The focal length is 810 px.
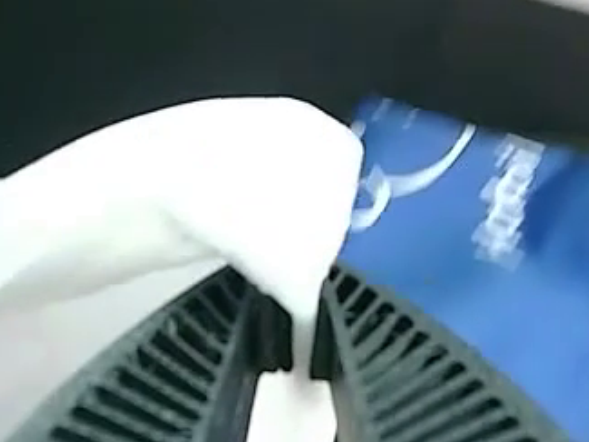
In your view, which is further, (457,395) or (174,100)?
(174,100)

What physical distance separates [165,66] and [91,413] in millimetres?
299

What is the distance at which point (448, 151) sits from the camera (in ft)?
1.154

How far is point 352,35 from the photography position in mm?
397

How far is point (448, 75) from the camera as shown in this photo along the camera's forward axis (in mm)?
399

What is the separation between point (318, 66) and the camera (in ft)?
1.281

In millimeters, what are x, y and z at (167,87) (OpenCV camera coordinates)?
(-58, -61, 378)

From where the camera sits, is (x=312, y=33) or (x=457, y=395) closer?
(x=457, y=395)

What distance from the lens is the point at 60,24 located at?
0.377 metres

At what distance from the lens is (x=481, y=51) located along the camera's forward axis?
405 mm

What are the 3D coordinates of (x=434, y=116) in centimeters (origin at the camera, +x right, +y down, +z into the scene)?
(6.8, -5.1, 39.2)

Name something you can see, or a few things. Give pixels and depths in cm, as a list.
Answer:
- blue shirt (573, 285): 33.1 cm

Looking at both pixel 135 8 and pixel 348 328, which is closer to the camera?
pixel 348 328

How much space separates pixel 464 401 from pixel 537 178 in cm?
27.8

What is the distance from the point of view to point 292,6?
397 millimetres

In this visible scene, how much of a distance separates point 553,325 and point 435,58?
14.9cm

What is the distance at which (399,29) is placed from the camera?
402 mm
